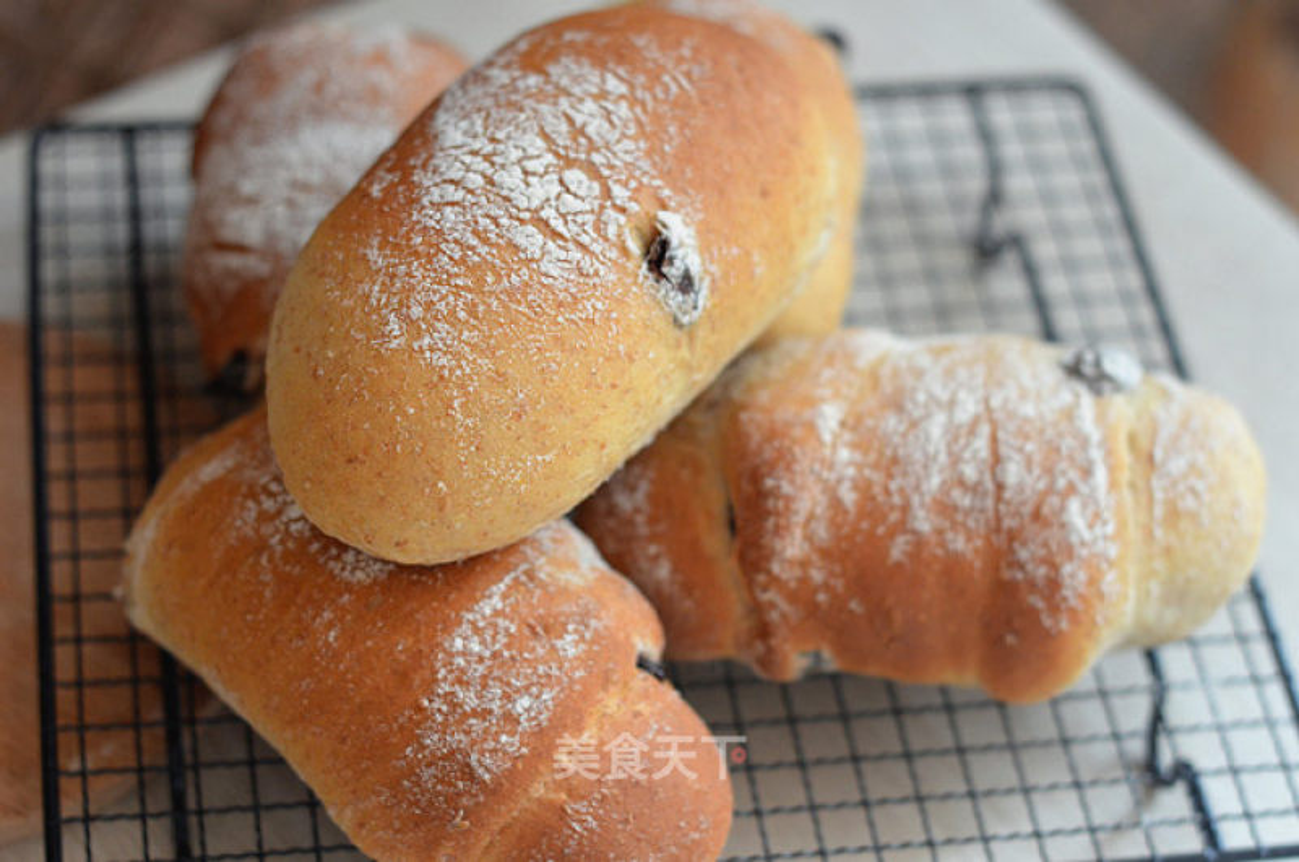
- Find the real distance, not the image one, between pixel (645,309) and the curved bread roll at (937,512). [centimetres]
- It's about 7.5 centimetres.
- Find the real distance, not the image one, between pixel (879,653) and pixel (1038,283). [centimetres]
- It's about 15.3 centimetres.
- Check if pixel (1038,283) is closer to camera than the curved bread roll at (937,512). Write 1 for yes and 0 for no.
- 0
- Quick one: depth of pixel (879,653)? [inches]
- Its depth is about 17.6 inches.
